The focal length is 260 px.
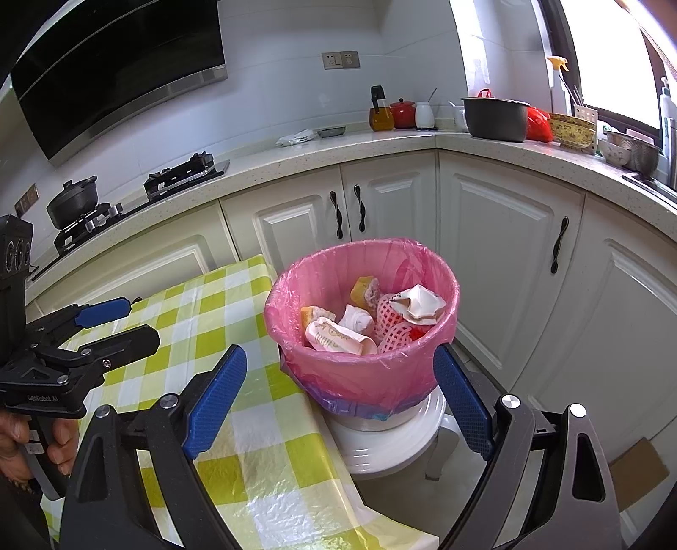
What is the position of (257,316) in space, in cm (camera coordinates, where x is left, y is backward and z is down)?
(13.7, -41.6, 6.1)

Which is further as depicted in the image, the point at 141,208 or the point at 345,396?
the point at 141,208

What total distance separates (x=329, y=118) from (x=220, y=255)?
2.705ft

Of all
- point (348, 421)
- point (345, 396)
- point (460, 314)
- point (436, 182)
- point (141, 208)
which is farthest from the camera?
point (460, 314)

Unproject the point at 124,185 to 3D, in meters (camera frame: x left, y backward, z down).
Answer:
(0.954, -0.802, -0.420)

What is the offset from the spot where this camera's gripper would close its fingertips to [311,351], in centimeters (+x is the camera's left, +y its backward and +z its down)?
(2.8, -11.3, 3.2)

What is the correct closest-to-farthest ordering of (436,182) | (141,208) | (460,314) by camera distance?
1. (141,208)
2. (436,182)
3. (460,314)

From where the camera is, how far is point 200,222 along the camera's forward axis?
1.744 feet

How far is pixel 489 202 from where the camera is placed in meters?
0.549

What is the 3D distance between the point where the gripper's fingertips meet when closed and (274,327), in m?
0.163

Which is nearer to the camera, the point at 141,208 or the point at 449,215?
the point at 141,208

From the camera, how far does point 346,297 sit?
17.97 inches

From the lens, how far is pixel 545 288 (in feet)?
1.505

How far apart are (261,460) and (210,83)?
46.86 inches

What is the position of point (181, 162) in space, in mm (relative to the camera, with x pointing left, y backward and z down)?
(668, -875, -498)

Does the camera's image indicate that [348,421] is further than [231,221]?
No

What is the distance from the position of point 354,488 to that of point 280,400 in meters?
0.135

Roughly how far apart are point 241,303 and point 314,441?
0.961 ft

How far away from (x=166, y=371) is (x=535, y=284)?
76.3cm

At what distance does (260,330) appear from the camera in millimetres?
387

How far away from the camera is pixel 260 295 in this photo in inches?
18.29

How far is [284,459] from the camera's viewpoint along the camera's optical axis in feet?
0.717

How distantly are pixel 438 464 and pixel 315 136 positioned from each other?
1.216 meters

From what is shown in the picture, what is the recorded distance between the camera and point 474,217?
62.1 cm

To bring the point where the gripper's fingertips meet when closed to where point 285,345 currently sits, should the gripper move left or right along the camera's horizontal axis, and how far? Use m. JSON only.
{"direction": "left", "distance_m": 0.055}

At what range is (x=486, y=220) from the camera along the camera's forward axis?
23.00 inches

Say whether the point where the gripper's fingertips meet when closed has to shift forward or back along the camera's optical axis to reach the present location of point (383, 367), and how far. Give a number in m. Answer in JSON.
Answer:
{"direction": "forward", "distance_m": 0.093}
